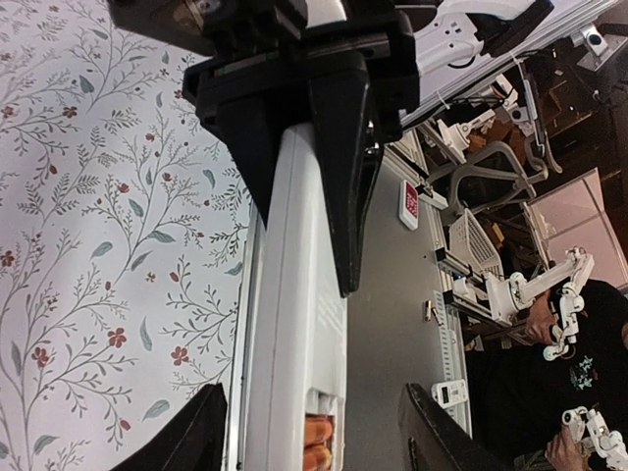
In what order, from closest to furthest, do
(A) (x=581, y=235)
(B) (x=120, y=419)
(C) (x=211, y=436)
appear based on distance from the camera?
(C) (x=211, y=436)
(B) (x=120, y=419)
(A) (x=581, y=235)

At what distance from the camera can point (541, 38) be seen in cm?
47.3

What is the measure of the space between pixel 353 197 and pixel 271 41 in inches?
2.34

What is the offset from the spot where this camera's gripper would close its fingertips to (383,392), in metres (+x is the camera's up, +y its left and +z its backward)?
(-0.190, -0.107, -0.358)

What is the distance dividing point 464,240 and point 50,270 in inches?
43.73

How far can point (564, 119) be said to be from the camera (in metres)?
3.261

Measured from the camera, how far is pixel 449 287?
755 mm

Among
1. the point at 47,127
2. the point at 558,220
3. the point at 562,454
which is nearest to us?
the point at 47,127

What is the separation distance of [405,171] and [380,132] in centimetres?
74.1

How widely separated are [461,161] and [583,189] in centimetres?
283.6

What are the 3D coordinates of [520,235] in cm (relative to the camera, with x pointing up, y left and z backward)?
(-4.6, -194.8, -269.6)

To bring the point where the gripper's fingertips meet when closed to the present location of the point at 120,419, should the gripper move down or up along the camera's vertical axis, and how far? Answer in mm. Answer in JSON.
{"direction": "down", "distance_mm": 108}

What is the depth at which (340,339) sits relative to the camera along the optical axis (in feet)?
0.368

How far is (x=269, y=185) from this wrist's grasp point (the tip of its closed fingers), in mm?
76

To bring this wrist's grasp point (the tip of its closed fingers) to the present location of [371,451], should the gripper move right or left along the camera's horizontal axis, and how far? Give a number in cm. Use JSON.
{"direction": "right", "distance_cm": 8.3}

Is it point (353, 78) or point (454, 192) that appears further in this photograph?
point (454, 192)

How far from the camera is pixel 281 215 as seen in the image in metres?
0.102

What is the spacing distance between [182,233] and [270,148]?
0.848 feet

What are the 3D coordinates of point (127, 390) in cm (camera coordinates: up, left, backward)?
(-13.9, 16.0, -23.8)

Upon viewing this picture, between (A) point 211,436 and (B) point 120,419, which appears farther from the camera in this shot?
(B) point 120,419

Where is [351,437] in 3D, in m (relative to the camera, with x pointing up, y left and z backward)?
(-0.269, -0.053, -0.376)

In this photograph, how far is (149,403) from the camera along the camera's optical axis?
0.246 meters

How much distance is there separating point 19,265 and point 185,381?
0.187 m

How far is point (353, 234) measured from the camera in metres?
0.120

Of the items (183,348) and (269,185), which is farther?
(183,348)

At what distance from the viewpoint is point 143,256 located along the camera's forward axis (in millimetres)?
302

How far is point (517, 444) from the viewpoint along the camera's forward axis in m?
0.681
